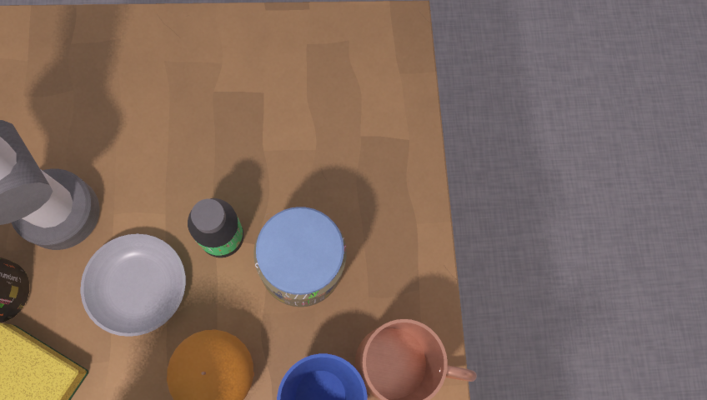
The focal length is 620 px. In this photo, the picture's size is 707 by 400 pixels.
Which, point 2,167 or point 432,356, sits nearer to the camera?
point 2,167

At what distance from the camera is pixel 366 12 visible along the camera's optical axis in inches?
29.17

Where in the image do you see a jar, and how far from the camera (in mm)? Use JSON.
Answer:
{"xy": [300, 256], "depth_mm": 558}

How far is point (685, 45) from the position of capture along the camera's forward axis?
60.50 inches

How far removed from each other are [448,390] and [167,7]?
21.03 inches

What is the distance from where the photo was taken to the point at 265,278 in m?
0.567

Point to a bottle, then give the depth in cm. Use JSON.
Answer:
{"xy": [216, 227], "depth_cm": 56.4}

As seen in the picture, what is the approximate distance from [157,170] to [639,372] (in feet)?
3.668

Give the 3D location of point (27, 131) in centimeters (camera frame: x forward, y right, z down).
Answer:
(67.3, -35.6, -7.5)

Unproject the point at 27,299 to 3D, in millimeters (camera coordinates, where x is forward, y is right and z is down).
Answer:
(622, -329, 100)

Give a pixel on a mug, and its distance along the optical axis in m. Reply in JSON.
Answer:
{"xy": [405, 362], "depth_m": 0.633}

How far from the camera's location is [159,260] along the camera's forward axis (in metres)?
0.641

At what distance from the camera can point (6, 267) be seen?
0.586 metres

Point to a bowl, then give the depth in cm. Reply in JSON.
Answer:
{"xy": [132, 285], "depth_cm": 63.4}

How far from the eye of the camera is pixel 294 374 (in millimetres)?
569

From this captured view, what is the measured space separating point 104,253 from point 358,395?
29.4 centimetres

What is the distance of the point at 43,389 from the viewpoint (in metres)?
0.576

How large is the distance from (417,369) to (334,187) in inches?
8.33

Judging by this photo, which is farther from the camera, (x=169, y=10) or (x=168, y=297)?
(x=169, y=10)

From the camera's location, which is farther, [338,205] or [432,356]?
[338,205]

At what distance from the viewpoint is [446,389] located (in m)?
0.633
